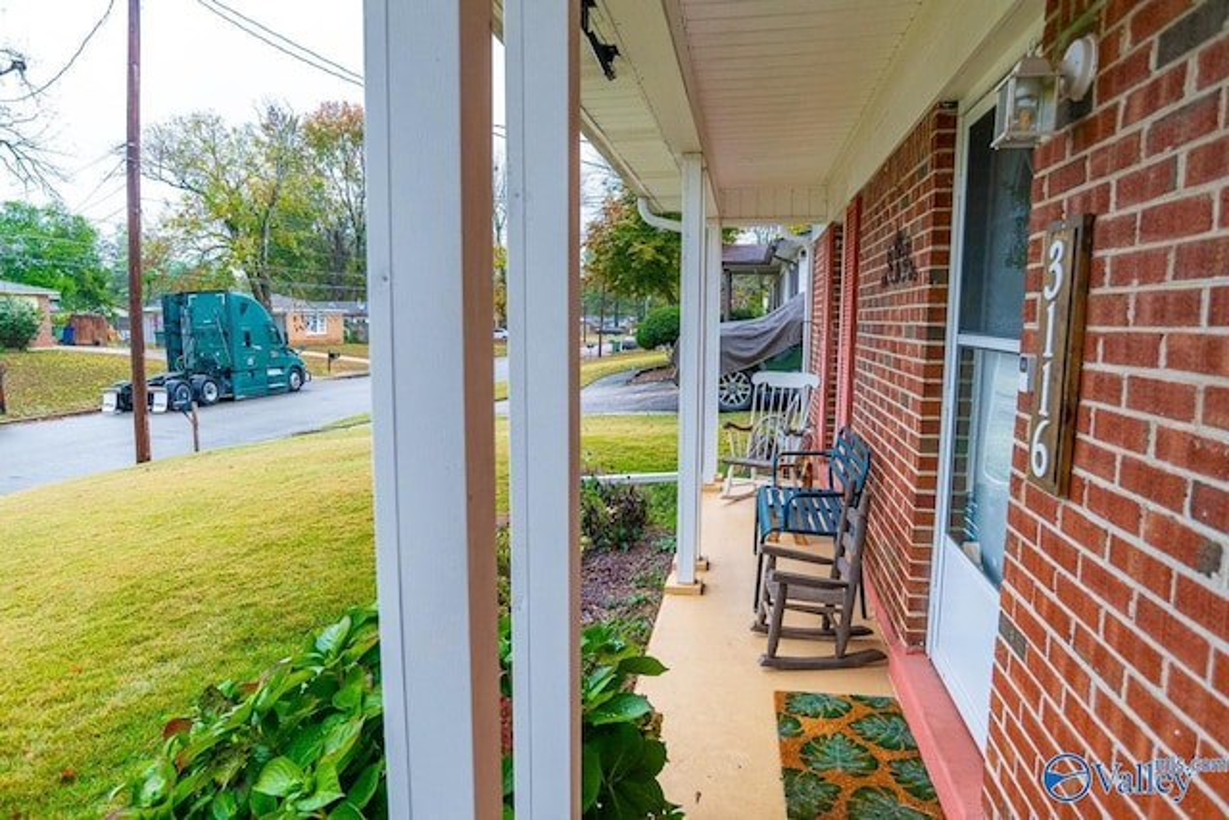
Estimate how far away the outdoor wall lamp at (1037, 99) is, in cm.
130.9
